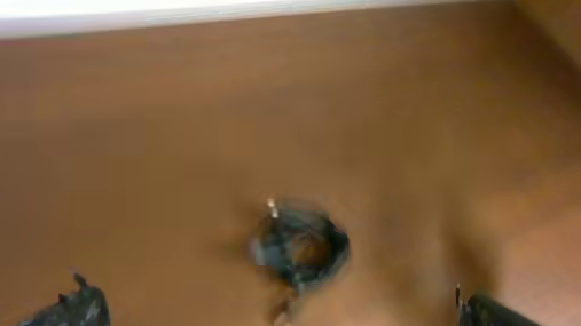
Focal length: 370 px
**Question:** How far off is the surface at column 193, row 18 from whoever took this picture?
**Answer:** 21.2 inches

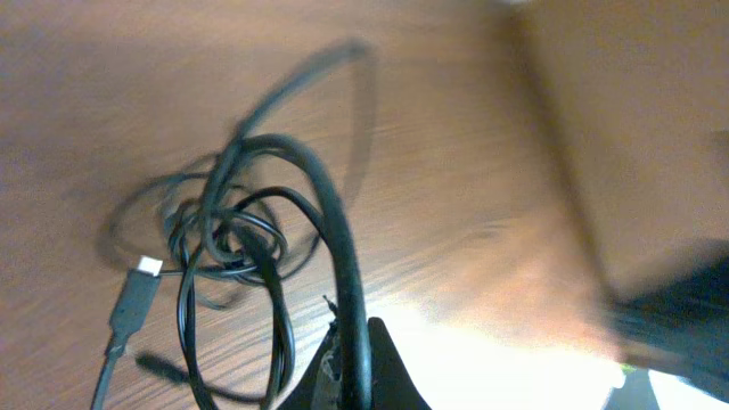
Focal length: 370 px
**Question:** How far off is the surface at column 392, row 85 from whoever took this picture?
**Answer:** 18.1 inches

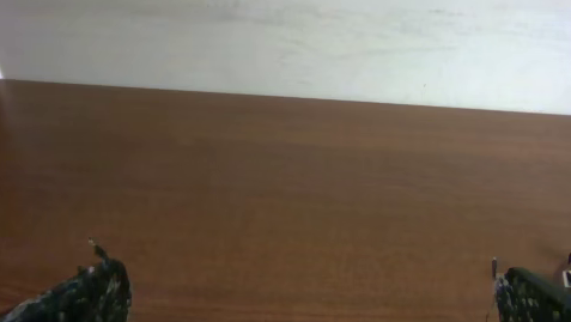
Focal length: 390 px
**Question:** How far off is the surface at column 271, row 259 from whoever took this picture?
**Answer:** 12.9 inches

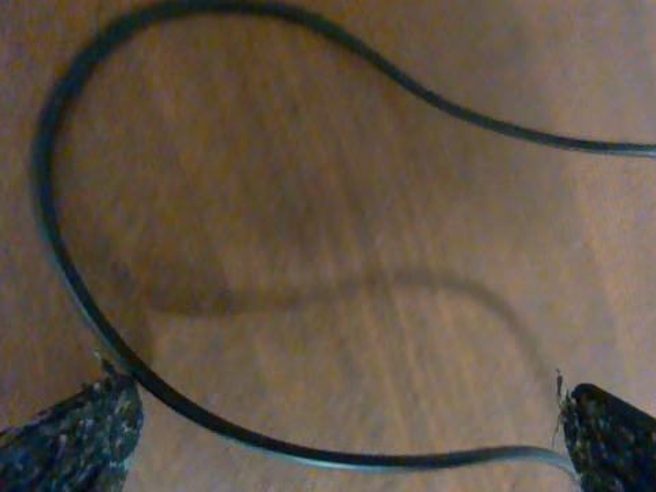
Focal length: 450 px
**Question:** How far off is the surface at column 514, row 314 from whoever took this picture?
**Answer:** 6.0 inches

